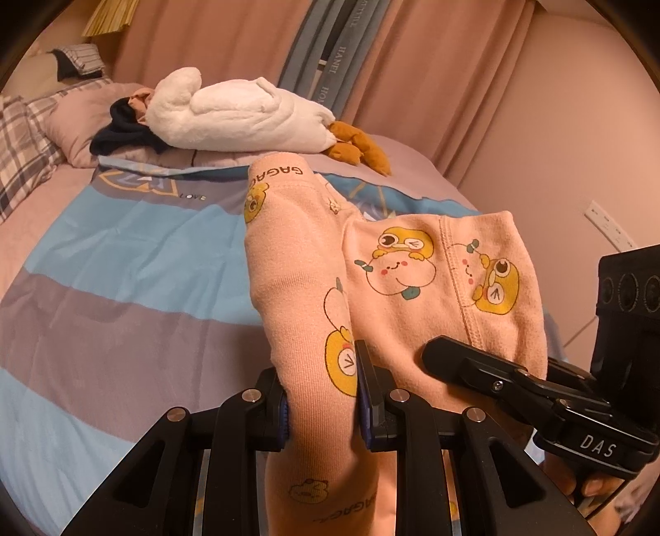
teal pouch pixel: Teal pouch not found
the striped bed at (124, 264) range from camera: 0.269 m
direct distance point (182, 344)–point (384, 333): 0.227 m
